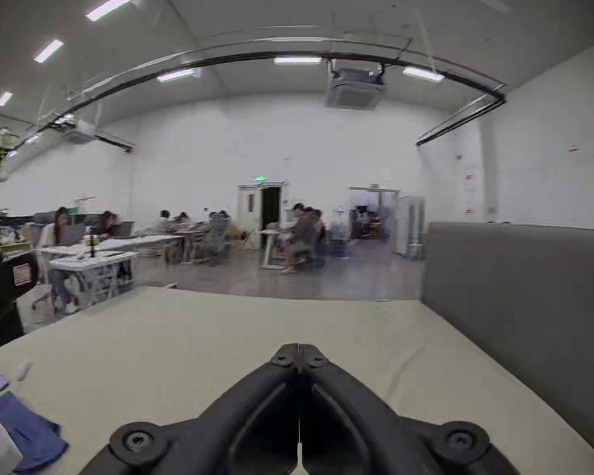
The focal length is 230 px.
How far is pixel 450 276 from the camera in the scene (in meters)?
0.996

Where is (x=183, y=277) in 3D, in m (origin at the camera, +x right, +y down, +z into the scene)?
(-1.956, 0.682, 3.652)

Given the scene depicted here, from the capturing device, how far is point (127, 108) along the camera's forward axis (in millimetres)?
6360

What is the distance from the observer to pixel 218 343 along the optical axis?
0.835 metres

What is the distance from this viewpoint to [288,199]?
23.405 feet

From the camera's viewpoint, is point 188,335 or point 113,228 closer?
point 188,335

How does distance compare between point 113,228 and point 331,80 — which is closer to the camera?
point 113,228

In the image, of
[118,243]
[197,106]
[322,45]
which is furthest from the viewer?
[197,106]

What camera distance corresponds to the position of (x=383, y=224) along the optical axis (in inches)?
300.01

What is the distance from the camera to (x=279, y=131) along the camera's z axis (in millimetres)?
6983

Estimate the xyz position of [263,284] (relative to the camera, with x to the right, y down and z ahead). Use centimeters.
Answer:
(-52.0, 73.0, 352.4)

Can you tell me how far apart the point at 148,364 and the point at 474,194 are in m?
8.605

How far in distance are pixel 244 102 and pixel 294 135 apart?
7.090 ft

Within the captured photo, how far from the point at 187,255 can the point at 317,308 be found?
183.74 inches

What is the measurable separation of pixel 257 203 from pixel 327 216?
2.254 metres

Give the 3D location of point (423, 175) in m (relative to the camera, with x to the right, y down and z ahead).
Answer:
(4.271, -2.118, 6.940)

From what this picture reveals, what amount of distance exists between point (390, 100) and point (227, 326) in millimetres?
8524

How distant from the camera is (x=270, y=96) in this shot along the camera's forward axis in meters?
6.892

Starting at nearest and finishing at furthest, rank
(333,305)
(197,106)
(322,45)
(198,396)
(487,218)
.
1. (198,396)
2. (333,305)
3. (322,45)
4. (487,218)
5. (197,106)

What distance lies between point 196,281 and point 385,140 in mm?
6894

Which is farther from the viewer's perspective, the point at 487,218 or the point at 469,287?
the point at 487,218

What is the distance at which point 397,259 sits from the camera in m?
6.214

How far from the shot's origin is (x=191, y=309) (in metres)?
1.172
